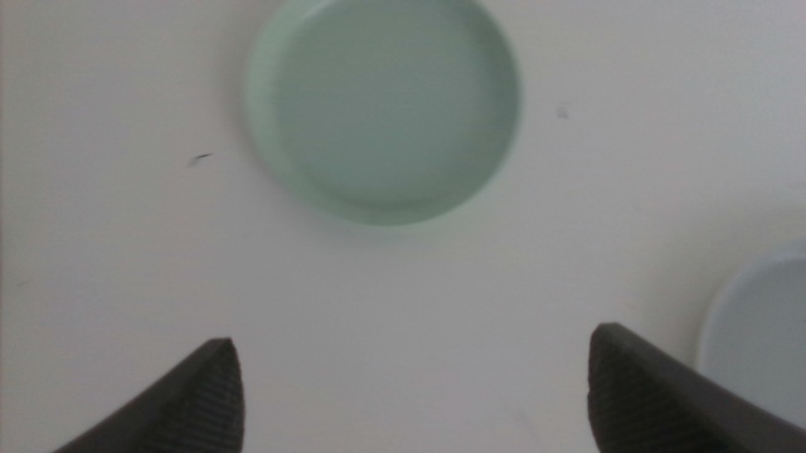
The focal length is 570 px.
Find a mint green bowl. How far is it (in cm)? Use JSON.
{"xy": [384, 106], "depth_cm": 40.5}
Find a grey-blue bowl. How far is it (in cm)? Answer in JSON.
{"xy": [762, 334], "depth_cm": 35.7}
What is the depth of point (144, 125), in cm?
41.4
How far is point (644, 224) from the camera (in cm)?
38.1
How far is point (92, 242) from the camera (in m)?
0.40
